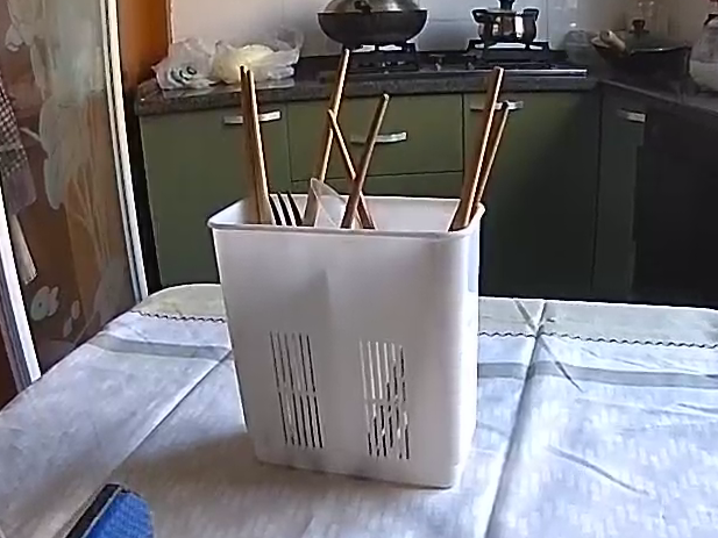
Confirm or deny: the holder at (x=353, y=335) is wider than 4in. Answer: Yep.
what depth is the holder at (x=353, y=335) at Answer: 37.6cm.
